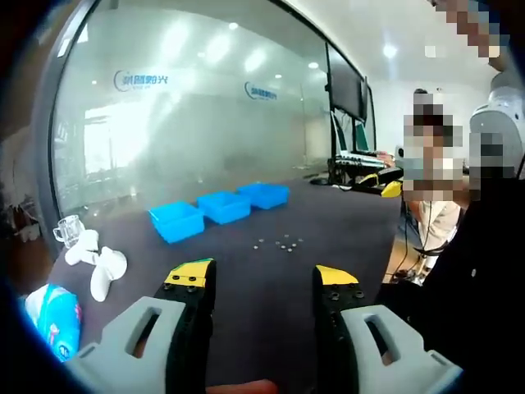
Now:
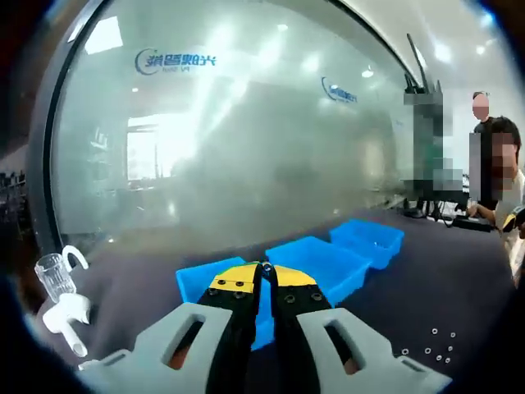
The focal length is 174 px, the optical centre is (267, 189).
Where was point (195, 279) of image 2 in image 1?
[159, 214]
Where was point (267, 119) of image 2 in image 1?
[200, 119]
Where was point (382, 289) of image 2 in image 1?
[263, 217]
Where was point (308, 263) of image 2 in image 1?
[224, 207]
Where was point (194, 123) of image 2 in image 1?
[154, 125]
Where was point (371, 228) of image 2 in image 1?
[269, 188]
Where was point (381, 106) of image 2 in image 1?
[305, 98]
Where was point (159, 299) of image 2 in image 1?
[139, 230]
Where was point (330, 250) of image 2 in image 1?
[234, 197]
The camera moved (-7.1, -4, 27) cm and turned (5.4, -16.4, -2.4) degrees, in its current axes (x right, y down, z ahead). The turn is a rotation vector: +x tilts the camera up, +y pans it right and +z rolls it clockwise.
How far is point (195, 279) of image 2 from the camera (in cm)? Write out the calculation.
Same point in image 1: (159, 214)
Lens distortion: too large to triangulate
Depth ≈ 24.1 cm
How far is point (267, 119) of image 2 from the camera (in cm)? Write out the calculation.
Same point in image 1: (200, 119)
Lens distortion: too large to triangulate
Depth ≈ 47.2 cm
